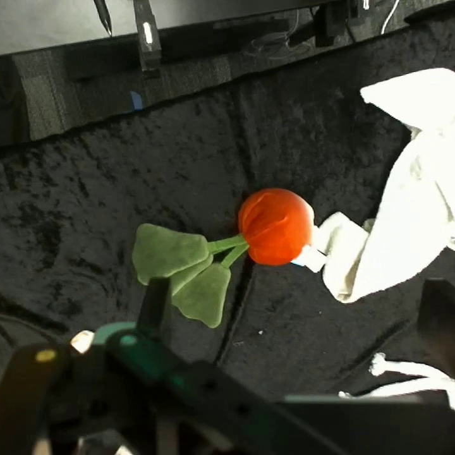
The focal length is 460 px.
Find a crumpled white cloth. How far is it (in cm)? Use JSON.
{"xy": [435, 190], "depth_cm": 48.5}
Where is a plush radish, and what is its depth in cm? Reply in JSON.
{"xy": [276, 226], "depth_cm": 46.8}
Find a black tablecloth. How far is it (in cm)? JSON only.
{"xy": [57, 208], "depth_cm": 50.5}
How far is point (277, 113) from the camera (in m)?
0.507
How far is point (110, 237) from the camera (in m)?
0.517
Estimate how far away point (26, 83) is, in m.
1.392
